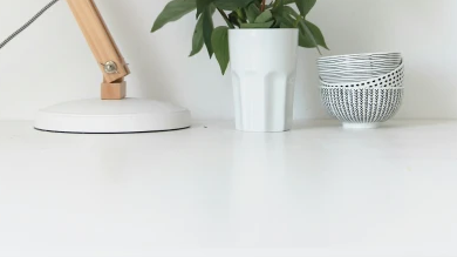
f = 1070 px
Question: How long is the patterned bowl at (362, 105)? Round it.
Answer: 0.1 metres.

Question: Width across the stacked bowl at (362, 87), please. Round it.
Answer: 0.1 metres.

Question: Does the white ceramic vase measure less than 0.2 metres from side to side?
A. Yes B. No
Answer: A.

